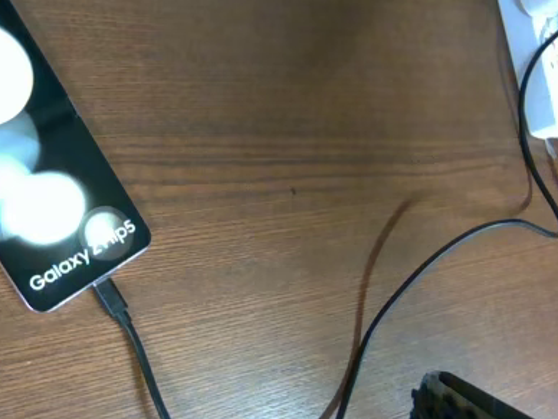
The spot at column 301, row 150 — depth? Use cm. 31.6 cm or so.
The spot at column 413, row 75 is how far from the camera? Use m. Roughly 0.391 m.
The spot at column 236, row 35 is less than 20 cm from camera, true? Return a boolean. False
